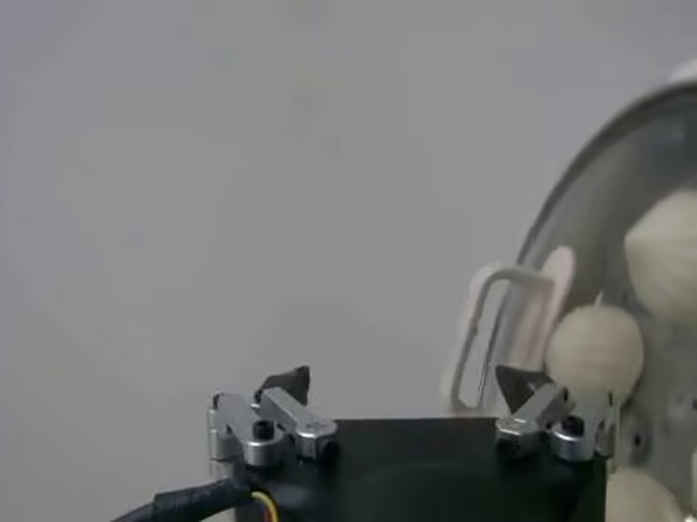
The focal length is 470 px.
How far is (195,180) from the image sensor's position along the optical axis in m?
0.552

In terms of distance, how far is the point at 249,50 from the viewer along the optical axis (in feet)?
1.795

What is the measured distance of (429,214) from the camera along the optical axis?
54.4 cm

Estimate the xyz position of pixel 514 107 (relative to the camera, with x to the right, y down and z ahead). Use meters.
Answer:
(0.195, -0.180, 0.535)

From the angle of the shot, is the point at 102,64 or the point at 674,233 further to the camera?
the point at 102,64

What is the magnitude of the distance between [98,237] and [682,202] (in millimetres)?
565

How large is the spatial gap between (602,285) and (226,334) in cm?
40.5

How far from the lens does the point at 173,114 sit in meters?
0.551

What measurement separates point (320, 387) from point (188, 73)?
39.6 centimetres

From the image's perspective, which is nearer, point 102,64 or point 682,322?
point 682,322

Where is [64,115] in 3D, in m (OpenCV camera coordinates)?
(-0.324, -0.166, 0.554)

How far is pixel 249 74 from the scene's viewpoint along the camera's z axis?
547mm

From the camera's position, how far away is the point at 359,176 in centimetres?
54.5

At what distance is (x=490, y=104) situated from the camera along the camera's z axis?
1.758 ft

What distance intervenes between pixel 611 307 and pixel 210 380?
0.438 metres

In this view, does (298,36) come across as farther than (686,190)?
Yes

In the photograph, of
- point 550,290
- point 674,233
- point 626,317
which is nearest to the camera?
point 674,233

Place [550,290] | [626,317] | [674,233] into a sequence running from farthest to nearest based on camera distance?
[550,290] > [626,317] > [674,233]

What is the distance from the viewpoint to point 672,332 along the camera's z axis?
26.6cm

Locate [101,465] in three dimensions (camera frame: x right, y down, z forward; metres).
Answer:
(-0.290, 0.242, 0.563)

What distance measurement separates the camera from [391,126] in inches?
21.34

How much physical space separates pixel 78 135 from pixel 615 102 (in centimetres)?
62.6

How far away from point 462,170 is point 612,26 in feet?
0.812
